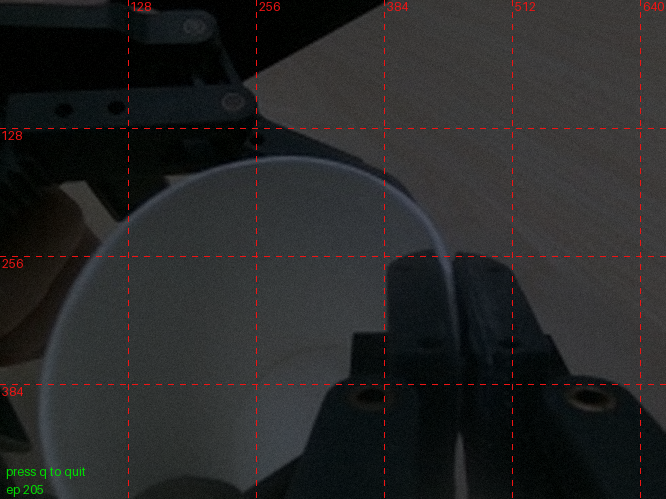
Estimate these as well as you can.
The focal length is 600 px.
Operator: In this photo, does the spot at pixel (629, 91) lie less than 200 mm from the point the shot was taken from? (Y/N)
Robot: N
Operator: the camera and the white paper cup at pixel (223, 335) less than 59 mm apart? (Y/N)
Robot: N
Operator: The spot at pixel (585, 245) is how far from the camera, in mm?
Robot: 258
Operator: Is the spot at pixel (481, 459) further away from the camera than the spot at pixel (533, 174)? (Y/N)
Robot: N
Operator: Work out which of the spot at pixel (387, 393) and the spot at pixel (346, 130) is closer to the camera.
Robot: spot at pixel (387, 393)
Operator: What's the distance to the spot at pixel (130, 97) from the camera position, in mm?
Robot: 132
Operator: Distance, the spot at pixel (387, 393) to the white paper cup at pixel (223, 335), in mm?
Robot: 73
